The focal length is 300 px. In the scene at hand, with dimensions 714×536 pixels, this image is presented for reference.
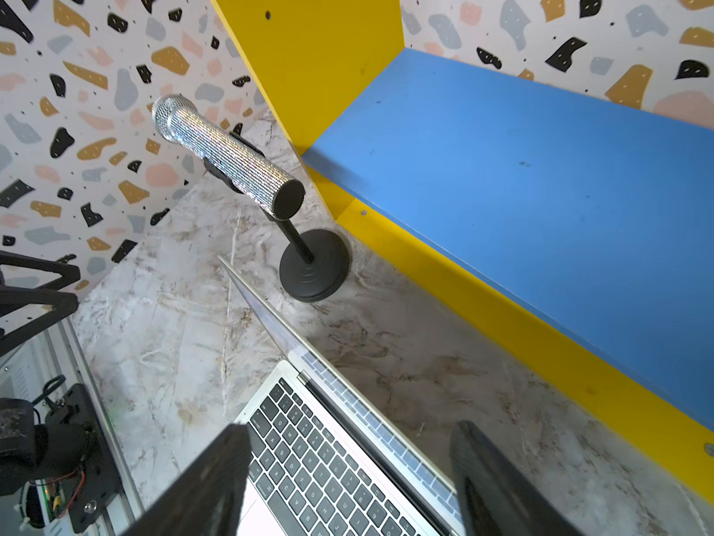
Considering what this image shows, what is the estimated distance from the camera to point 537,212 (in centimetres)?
25.7

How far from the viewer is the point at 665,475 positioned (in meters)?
0.276

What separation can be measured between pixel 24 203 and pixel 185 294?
1.022 feet

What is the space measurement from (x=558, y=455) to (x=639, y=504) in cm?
6.4

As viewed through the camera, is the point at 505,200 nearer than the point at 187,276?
Yes

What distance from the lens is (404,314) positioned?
40.1cm

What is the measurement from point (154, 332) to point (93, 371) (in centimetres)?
12.7

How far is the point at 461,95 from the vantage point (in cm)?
33.6

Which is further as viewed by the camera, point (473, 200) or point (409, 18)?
point (409, 18)

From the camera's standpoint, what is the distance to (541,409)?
0.319 metres

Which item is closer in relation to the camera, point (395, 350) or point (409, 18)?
point (395, 350)

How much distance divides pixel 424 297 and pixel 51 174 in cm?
66.1

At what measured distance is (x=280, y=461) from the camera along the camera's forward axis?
1.192 ft

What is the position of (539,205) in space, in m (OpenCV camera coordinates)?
(0.156, -0.049, 0.259)

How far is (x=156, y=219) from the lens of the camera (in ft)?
2.203

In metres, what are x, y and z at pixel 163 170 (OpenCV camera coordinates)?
(-0.415, -0.195, 0.634)

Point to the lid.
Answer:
(375, 426)

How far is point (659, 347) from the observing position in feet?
0.650
